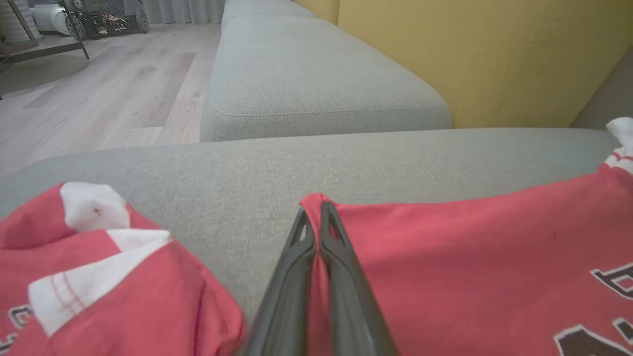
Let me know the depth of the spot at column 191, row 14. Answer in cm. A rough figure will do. around 275cm
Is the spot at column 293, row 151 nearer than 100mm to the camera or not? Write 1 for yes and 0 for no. 0
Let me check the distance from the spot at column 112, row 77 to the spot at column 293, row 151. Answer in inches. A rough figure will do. around 69in
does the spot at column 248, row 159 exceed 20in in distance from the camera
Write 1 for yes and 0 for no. 0
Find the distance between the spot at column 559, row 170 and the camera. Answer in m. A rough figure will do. around 0.28m
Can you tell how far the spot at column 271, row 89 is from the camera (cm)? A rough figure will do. around 48cm
